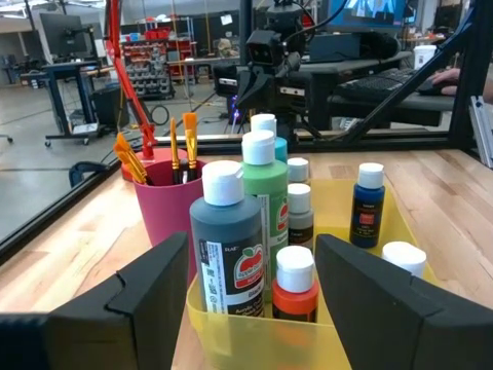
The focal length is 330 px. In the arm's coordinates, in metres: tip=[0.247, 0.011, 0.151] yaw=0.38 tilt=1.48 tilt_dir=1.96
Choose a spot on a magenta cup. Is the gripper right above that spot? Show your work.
Magenta cup: at (160, 206)
Spot straight below the gripper: below the image
Gap right in the image ≈ -0.081 m
Gap up in the image ≈ 0.195 m
Image right, in the arm's axes = (cos(yaw), sin(yaw)) = (cos(0.38), sin(0.38)) = (0.929, 0.371)
Image up, in the arm's axes = (-sin(yaw), cos(yaw)) = (-0.371, 0.929)
Move = gap right × image right + gap up × image up = -0.081 × (0.929, 0.371) + 0.195 × (-0.371, 0.929) = (-0.148, 0.151) m
Target = tip + move = (0.247, 0.011) + (-0.148, 0.151) = (0.099, 0.162) m
Distance to move = √((-0.148)² + 0.151²) = 0.211 m
Lined up (within 0.02 m)? 0.211 ≥ 0.02, so no
